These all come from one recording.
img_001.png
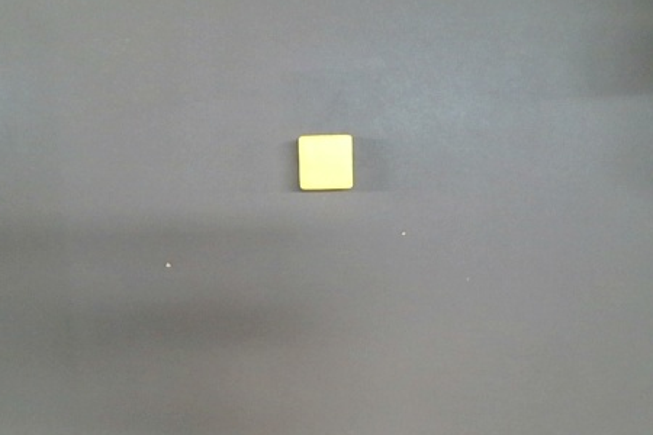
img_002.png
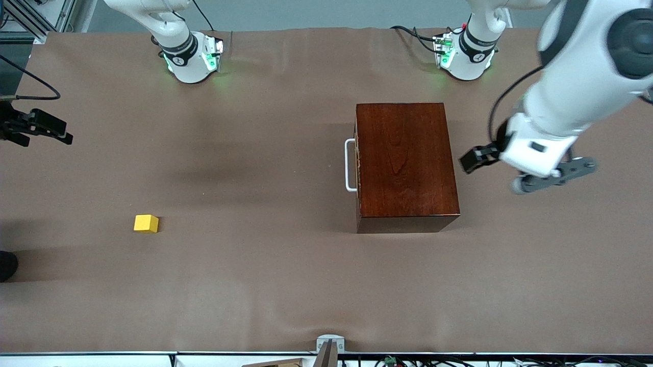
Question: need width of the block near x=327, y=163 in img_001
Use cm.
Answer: Around 5.4 cm

